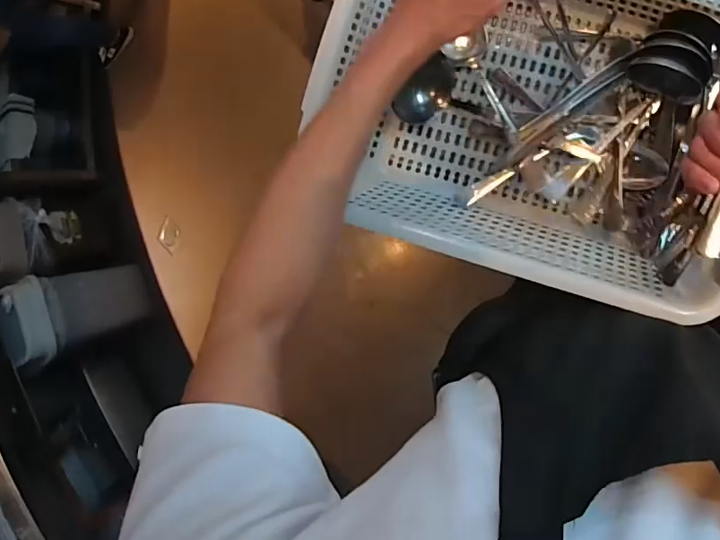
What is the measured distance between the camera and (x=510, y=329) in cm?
44.1

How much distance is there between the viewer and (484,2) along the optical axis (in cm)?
34.2

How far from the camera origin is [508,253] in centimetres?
43.2

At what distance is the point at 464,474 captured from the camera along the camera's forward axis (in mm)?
241

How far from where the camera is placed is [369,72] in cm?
36.8

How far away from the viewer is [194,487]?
23.3cm

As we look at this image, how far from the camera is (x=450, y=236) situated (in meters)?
0.450

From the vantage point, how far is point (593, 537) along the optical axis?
19.1cm

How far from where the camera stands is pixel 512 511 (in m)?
0.208
